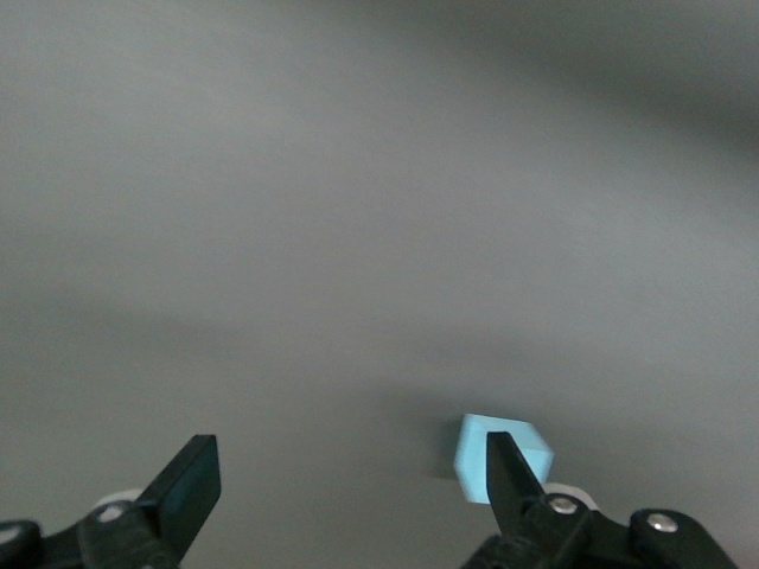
can u tell if the blue block at pixel (x=472, y=439) is left or right of gripper
Answer:
right
How far ahead of the fingertips is the blue block at pixel (x=472, y=439), measured along the gripper's pointing direction?
Answer:
27.6 cm
